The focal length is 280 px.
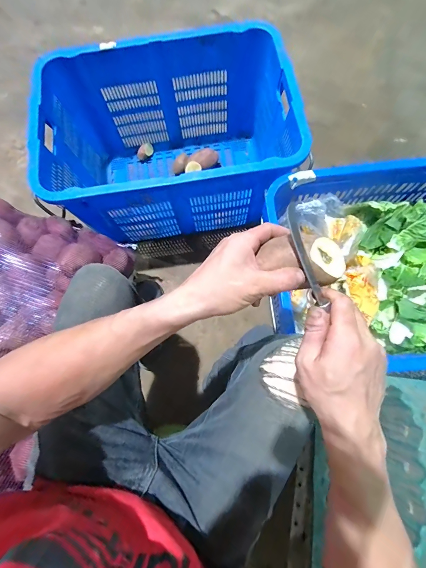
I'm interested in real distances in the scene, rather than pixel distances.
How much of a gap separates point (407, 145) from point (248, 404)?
46.92 inches

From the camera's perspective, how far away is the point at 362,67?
1154 millimetres

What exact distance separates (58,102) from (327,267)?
89.0 centimetres

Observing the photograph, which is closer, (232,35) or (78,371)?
(78,371)

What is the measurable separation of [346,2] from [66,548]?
1.934 m

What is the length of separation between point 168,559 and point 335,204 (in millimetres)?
734

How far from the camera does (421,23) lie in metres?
1.269

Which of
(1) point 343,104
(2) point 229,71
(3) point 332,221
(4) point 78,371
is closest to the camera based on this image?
(4) point 78,371

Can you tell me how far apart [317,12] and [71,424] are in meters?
1.801

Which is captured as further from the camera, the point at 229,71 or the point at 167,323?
the point at 229,71

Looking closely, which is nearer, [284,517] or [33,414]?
[33,414]

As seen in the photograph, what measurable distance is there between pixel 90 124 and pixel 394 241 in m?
0.979

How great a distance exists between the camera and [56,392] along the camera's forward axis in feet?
0.950

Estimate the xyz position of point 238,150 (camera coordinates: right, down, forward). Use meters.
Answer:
(0.097, -0.513, 1.068)

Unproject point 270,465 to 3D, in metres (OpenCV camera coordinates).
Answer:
(0.081, 0.253, 0.386)

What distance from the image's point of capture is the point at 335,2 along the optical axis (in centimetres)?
124.2

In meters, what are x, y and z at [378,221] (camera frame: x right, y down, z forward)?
(0.446, -0.167, 0.748)

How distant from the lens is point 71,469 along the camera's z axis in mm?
425

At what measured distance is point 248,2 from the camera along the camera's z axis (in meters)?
1.220

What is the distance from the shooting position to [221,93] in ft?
3.060

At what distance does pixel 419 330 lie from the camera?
70.7cm

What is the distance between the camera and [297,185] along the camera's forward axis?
669 millimetres

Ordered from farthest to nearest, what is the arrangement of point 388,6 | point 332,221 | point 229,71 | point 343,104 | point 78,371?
1. point 388,6
2. point 343,104
3. point 229,71
4. point 332,221
5. point 78,371
